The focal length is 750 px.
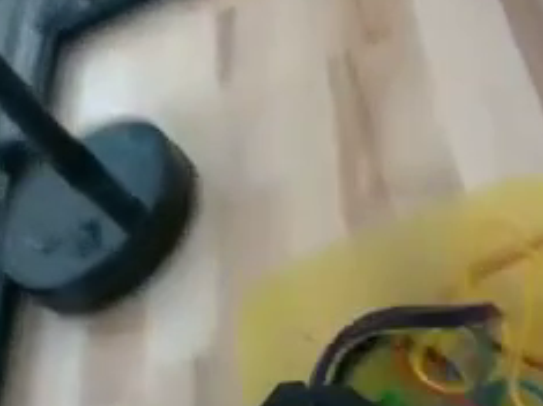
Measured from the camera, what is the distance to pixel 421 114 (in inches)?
15.63

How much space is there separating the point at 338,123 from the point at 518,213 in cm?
16.7

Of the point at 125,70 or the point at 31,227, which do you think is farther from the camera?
the point at 125,70

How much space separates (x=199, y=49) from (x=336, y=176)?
0.180m

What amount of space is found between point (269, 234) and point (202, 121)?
11.6 centimetres

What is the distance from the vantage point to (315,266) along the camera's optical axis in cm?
29.1

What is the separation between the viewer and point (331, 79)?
0.447 meters

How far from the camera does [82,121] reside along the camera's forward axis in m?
0.546

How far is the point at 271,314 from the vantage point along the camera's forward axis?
0.967 feet

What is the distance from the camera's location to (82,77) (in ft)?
1.915

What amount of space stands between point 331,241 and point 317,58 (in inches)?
5.42

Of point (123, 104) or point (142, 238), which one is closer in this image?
point (142, 238)

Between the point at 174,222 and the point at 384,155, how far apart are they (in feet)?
0.397

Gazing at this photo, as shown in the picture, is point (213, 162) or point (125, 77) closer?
point (213, 162)

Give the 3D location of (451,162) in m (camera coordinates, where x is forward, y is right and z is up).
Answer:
(0.369, 0.087, 0.019)

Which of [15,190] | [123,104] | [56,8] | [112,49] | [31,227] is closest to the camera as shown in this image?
[31,227]

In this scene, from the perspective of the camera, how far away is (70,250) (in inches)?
16.36

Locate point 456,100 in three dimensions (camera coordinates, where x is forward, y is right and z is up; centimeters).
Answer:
(39.1, 9.3, 5.1)

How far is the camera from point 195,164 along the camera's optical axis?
45.9 cm

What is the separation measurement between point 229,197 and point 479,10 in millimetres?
170

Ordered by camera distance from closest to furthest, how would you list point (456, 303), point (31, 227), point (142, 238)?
point (456, 303) < point (142, 238) < point (31, 227)

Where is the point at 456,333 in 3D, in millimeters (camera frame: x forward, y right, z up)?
(285, 71, -50)

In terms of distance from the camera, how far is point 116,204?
423 mm
